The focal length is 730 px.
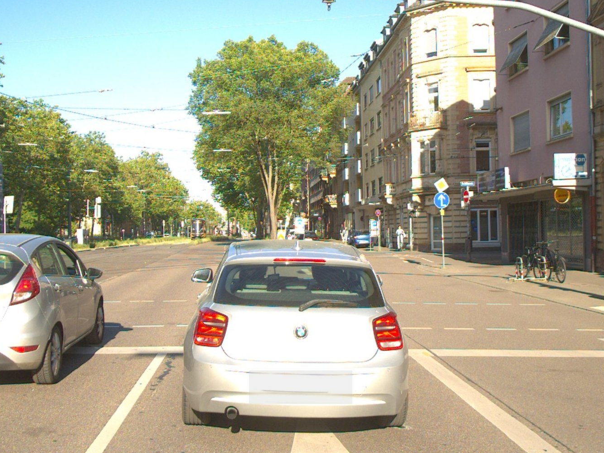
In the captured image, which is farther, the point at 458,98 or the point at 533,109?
the point at 458,98

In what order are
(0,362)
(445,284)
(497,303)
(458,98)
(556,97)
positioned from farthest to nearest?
(458,98), (556,97), (445,284), (497,303), (0,362)

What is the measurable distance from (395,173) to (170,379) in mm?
52381

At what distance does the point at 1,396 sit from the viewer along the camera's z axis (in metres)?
6.59

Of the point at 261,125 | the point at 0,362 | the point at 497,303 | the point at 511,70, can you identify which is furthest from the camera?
the point at 261,125

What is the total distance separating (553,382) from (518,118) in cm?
2595

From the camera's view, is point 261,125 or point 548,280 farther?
point 261,125

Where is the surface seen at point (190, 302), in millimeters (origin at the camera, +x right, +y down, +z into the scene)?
(-2299, 1479, 14955)

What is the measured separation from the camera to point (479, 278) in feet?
76.7

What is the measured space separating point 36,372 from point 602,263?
70.3 feet

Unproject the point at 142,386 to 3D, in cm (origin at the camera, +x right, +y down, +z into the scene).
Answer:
(-157, 150, 716)

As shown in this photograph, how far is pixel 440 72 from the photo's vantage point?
1910 inches

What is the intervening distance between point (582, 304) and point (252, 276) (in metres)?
12.2

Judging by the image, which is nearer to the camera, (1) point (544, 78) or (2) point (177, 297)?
(2) point (177, 297)

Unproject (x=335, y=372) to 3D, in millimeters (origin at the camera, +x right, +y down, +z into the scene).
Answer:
(229, 947, 4995)

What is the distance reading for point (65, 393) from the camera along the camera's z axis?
679cm

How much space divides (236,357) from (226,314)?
0.29m

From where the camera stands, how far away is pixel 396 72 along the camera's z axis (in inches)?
2237

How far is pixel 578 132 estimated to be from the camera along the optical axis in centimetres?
2602

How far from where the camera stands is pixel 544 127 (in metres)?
29.0

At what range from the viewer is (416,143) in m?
49.0

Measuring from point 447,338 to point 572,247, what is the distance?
17777 millimetres

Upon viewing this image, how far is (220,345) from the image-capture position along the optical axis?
519cm
